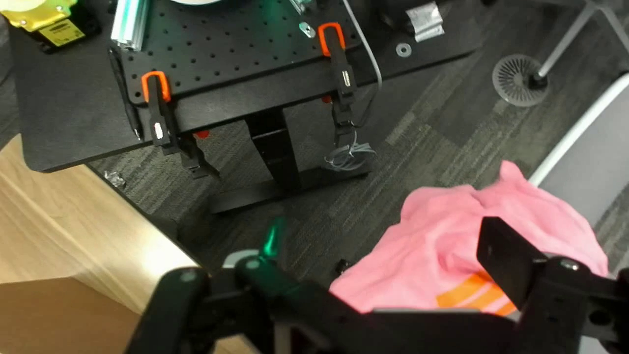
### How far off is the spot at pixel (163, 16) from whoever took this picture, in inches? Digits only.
18.8

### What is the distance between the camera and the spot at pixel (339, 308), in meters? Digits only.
0.088

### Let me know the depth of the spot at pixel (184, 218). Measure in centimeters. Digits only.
140.8

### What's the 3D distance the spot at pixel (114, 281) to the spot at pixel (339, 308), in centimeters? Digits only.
67.2

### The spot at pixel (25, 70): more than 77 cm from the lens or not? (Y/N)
N.

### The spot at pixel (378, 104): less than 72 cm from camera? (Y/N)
N.

